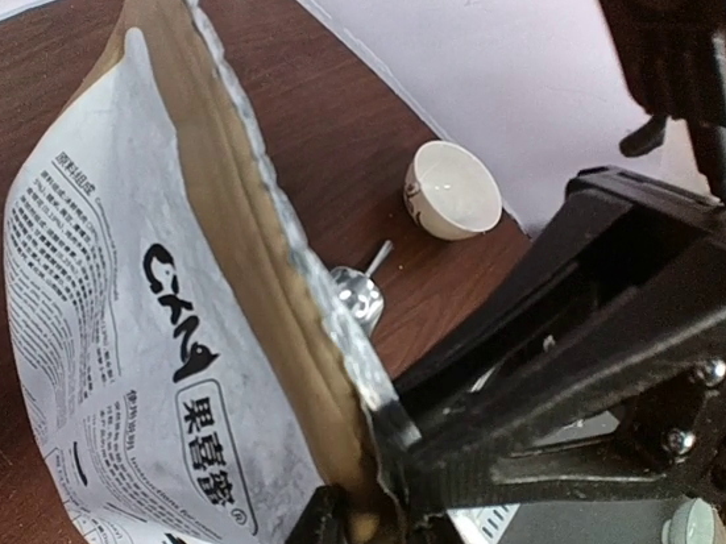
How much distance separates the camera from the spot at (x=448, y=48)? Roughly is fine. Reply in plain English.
Estimated at 57 cm.

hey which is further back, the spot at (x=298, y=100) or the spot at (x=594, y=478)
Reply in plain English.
Probably the spot at (x=298, y=100).

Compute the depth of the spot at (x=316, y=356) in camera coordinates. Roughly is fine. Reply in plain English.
9 cm or so.

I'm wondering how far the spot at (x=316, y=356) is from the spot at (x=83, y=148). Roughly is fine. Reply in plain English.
I'd say 12 cm.

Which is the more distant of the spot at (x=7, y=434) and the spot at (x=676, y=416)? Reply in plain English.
It's the spot at (x=7, y=434).

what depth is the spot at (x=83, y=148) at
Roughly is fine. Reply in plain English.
Around 14 cm.

